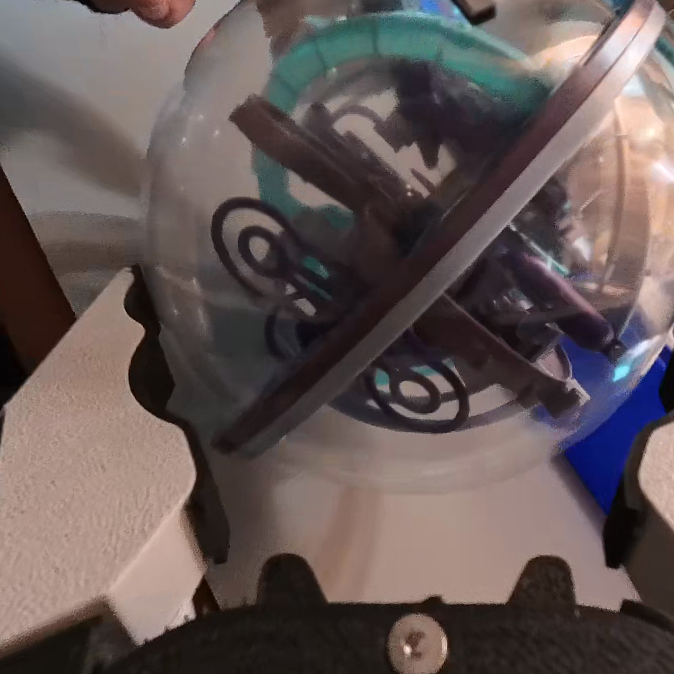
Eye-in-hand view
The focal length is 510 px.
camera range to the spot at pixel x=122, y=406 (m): 0.088
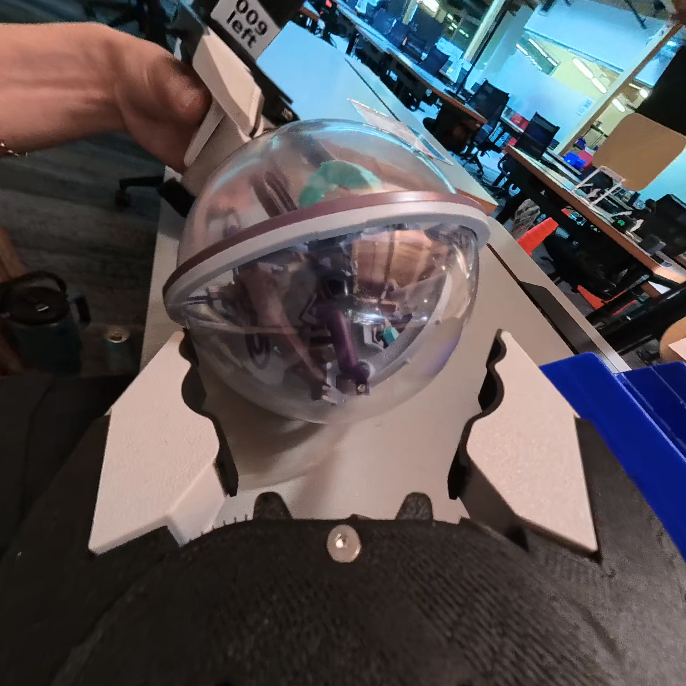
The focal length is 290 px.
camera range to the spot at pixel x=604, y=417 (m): 0.219
